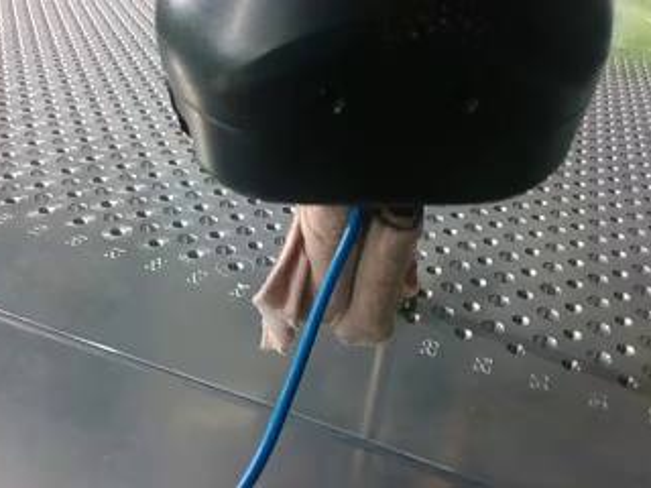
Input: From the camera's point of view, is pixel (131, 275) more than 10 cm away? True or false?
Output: true
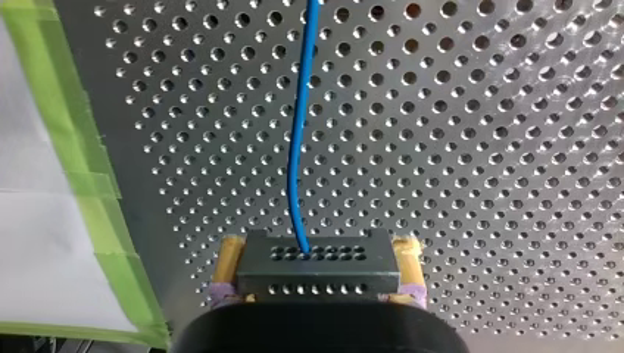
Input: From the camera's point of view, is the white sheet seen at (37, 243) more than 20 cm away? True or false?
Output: true
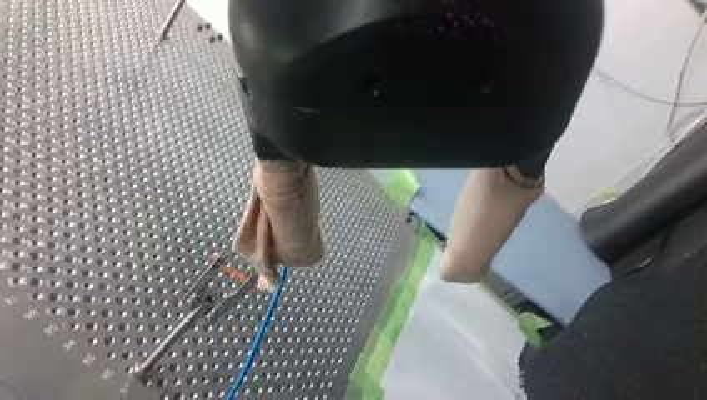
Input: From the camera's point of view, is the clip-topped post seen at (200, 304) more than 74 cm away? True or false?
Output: false
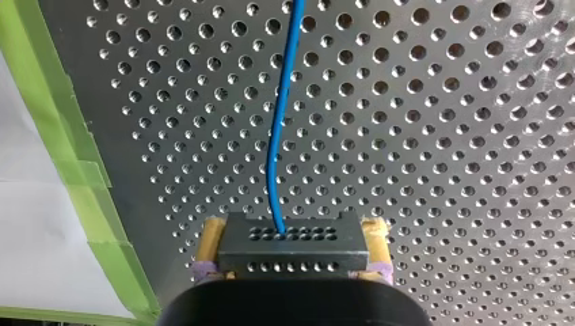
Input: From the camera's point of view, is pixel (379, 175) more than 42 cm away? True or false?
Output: false
